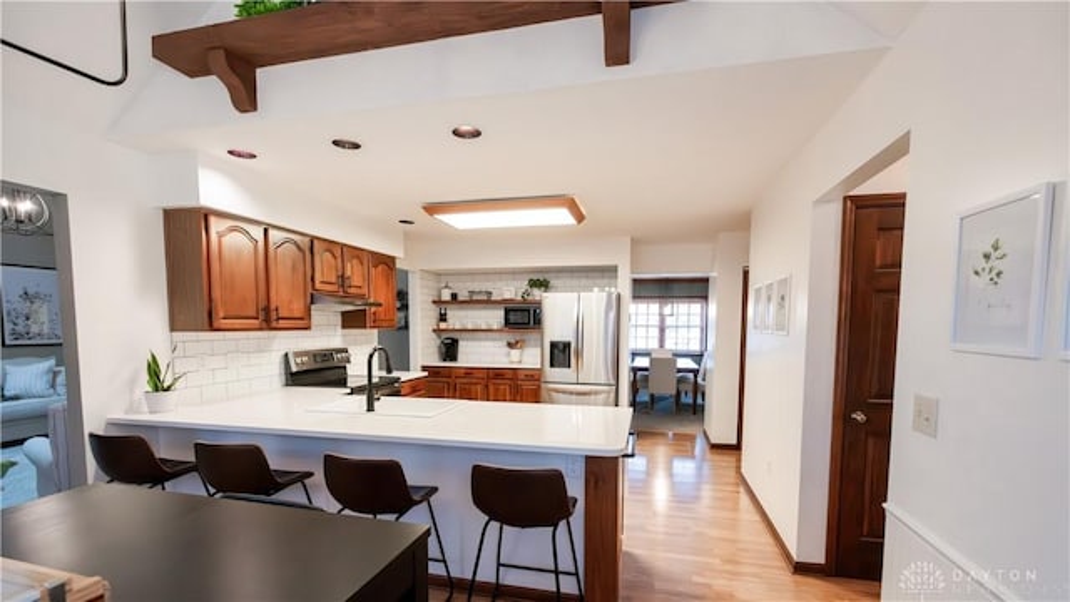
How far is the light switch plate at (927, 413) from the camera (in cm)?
125.0
